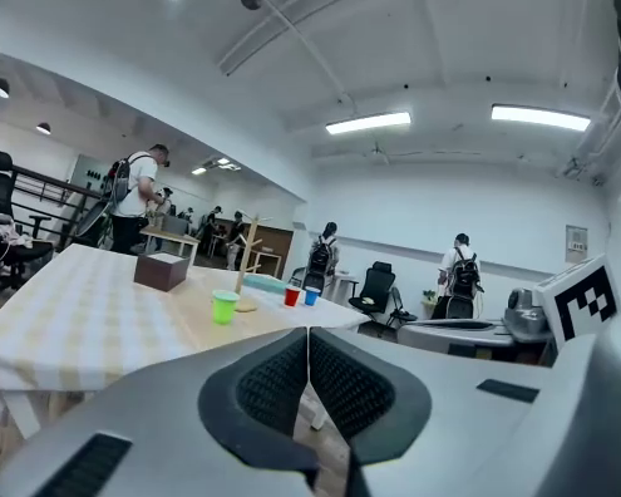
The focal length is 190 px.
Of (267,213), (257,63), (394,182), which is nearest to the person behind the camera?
(257,63)

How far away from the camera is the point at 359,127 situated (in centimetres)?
259.3

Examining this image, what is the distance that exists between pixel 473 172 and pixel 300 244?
164.40 inches

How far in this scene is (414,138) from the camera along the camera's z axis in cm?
312.4

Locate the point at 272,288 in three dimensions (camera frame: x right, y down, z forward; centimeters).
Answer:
(-20.8, 22.1, 103.4)

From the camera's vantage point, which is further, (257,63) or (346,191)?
(346,191)

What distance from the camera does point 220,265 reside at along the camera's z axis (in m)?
4.90

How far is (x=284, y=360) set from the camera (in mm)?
86

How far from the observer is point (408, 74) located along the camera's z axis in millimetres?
1911

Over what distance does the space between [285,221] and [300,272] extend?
1.55 metres

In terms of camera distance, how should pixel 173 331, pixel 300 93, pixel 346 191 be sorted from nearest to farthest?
pixel 173 331, pixel 300 93, pixel 346 191

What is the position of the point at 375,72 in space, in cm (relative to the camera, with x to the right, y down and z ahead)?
(96.4, -253.2, 203.8)

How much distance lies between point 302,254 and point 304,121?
3.08 metres

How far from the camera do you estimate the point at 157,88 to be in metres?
1.73

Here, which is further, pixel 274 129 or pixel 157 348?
pixel 274 129

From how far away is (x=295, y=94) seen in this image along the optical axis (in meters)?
2.87

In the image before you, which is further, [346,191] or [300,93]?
[346,191]

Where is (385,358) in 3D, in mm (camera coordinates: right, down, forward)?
(32, 47, 73)

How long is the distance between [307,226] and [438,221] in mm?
2955

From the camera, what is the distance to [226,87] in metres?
2.49

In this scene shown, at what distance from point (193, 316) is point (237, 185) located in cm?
632.8

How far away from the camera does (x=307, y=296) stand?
38.04 inches

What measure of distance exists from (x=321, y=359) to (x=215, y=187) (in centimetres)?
658.3
